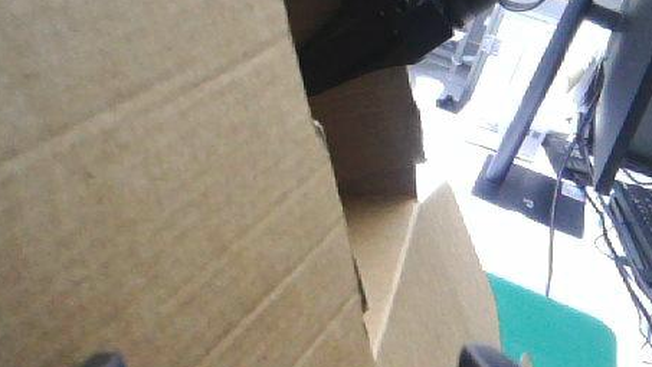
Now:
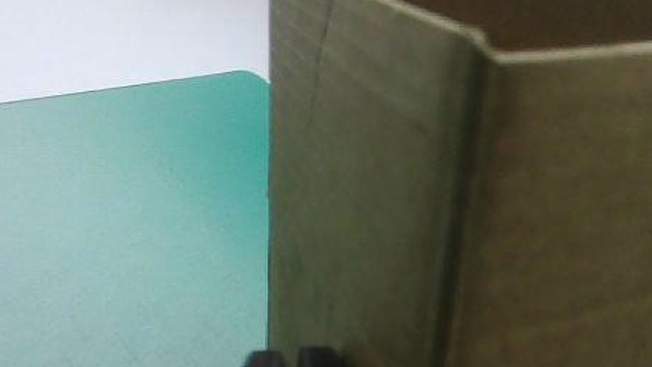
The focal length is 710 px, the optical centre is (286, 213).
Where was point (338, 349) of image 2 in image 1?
moved
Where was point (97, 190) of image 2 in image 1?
out of view
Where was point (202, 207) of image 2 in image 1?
hidden
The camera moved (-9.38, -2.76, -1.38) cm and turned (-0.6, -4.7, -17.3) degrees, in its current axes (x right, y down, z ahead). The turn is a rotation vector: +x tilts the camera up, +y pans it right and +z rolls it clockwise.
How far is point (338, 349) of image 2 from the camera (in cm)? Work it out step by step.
Match in image 1: it moved, so can't triangulate
Depth by eye ≈ 11.6 cm
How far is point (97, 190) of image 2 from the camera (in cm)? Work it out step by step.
Match in image 1: out of view, so can't triangulate
Depth by eye ≈ 68.0 cm
